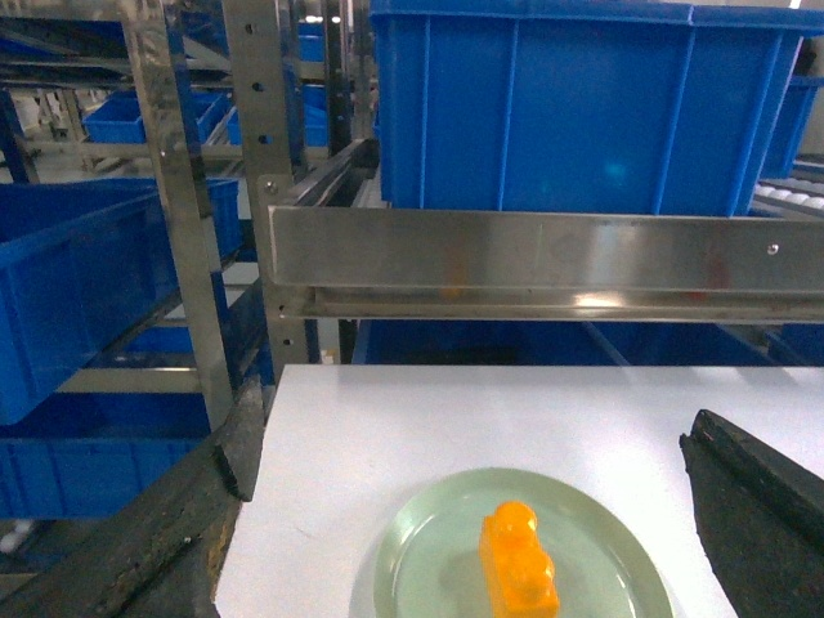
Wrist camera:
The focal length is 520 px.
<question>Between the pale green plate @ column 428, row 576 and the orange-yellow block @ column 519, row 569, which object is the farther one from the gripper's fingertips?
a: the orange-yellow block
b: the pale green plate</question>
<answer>b</answer>
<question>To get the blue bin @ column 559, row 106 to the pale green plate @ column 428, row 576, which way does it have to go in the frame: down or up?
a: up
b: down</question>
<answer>b</answer>
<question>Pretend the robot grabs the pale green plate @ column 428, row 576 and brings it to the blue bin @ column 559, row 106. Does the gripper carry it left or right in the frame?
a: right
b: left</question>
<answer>a</answer>
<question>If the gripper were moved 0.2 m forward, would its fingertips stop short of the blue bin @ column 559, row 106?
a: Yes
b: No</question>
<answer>a</answer>
